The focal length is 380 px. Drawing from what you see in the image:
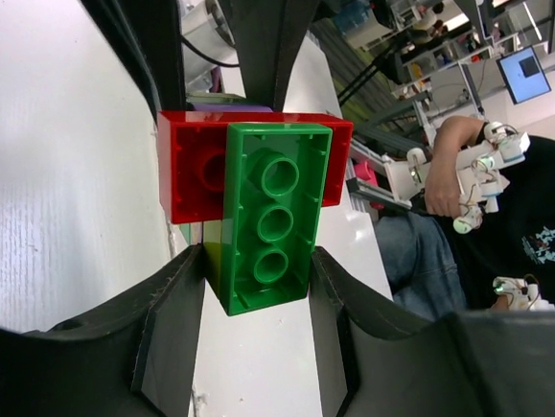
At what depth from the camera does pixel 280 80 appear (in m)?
0.144

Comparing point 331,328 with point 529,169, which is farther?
point 529,169

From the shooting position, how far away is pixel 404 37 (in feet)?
13.995

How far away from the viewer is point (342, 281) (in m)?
0.103

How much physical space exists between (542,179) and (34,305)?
3.529ft

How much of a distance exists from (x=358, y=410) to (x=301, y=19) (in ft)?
0.393

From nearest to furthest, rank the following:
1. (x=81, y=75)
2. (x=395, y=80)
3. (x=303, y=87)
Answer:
1. (x=81, y=75)
2. (x=303, y=87)
3. (x=395, y=80)

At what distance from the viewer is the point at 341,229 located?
0.720 metres

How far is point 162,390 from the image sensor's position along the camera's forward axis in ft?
0.293

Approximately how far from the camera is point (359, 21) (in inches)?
169.76

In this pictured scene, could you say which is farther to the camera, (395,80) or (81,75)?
(395,80)

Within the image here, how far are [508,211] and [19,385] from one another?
1.127m

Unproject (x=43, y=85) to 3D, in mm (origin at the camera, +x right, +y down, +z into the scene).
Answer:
(-192, -101, 303)

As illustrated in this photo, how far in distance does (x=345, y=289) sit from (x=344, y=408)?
29 mm

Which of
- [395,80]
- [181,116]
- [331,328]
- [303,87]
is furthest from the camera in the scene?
[395,80]

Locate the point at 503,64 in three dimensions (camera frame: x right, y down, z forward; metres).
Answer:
(1.782, -1.133, 2.953)

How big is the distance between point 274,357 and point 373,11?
4.630 meters

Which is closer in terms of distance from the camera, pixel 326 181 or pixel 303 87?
pixel 326 181

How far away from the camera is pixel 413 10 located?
4.191 metres

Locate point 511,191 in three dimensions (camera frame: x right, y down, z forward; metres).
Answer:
(0.612, -0.045, 0.982)

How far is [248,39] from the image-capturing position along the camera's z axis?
151mm

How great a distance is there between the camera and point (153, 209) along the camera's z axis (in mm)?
361

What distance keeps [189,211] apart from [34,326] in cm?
20.1
